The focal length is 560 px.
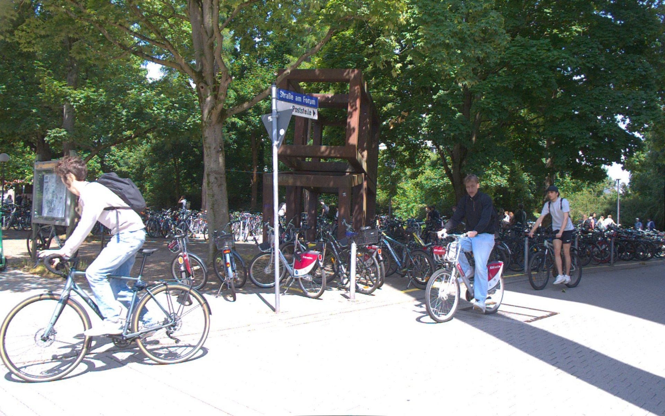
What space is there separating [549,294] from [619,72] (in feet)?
22.3

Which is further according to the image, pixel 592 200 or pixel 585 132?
pixel 592 200

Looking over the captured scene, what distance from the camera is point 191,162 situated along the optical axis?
129 ft

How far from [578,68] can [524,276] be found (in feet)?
16.4

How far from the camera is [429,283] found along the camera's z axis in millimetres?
10302

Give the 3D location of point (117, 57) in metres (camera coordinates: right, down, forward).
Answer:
(-4.24, -2.69, 10.75)

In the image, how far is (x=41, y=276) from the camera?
34.1 feet

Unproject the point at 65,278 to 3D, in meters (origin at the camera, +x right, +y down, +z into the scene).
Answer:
(-5.00, 1.29, 10.29)

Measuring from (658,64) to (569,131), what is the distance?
4.78 m

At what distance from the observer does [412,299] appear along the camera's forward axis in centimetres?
874

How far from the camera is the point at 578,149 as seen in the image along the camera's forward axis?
16589mm

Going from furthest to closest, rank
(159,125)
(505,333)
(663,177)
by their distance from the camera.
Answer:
1. (663,177)
2. (159,125)
3. (505,333)

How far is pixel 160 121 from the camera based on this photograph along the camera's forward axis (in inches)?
693

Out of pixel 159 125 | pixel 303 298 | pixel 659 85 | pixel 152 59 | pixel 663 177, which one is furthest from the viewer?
pixel 663 177

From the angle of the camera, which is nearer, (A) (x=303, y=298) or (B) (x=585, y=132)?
(A) (x=303, y=298)

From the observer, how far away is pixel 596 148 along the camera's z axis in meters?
14.6

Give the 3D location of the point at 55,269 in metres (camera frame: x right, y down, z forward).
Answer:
(-5.43, 1.19, 10.74)

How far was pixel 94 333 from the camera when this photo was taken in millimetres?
5621

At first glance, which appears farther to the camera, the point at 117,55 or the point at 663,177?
the point at 663,177

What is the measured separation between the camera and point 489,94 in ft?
44.0

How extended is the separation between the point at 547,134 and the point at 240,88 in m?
25.9

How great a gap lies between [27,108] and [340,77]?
32.6ft

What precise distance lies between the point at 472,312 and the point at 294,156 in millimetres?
7782
